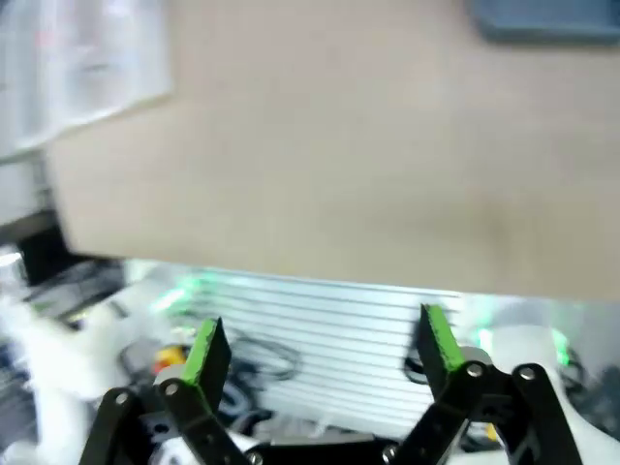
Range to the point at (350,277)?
19.2 inches

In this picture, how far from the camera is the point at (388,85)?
14.9 inches

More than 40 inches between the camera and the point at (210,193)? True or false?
false

